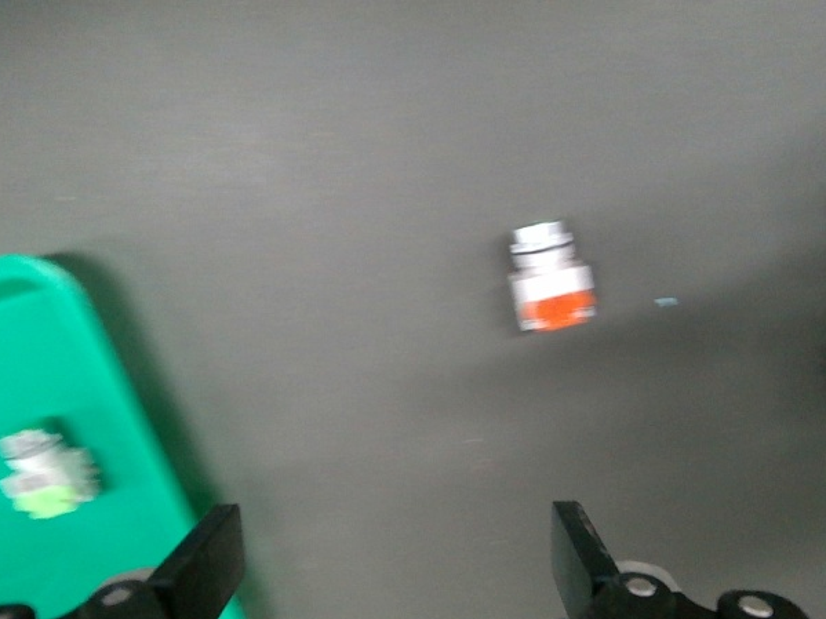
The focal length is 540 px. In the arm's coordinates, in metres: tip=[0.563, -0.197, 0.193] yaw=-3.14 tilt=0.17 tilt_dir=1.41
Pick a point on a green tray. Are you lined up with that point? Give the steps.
Green tray: pixel (53, 366)
Spot straight below the gripper: (425, 355)
Error right in the picture ≈ -0.253 m
Error up in the picture ≈ -0.003 m
Picture right, in the arm's axes = (cos(yaw), sin(yaw)) = (cos(-3.14), sin(-3.14)) = (-1.000, -0.002)
Picture up, in the arm's axes = (-sin(yaw), cos(yaw)) = (0.002, -1.000)
Move = error right × picture right + error up × picture up = -0.253 × (-1.000, -0.002) + (-0.003) × (0.002, -1.000) = (0.253, 0.004) m
New position = tip + move = (0.563, -0.197) + (0.253, 0.004) = (0.816, -0.193) m
Distance to move = √(0.253² + 0.004²) = 0.253 m
Lined up (within 0.02 m)? 0.253 ≥ 0.02, so no
